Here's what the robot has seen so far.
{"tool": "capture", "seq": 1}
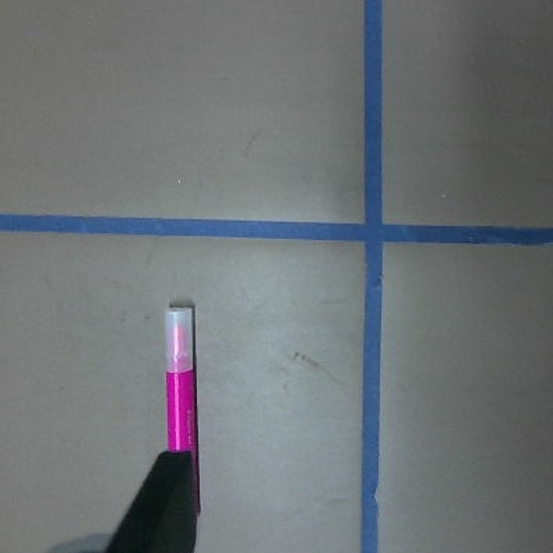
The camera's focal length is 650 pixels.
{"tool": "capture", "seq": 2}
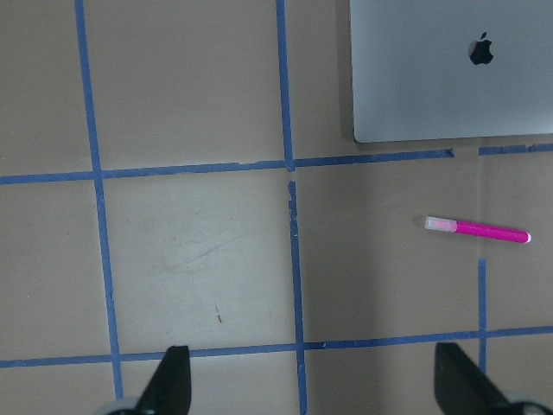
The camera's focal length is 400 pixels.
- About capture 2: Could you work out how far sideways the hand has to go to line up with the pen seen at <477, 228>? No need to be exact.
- right: 23 cm
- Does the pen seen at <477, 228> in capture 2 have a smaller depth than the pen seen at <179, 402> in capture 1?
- no
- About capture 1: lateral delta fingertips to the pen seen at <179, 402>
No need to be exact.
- left: 10 cm
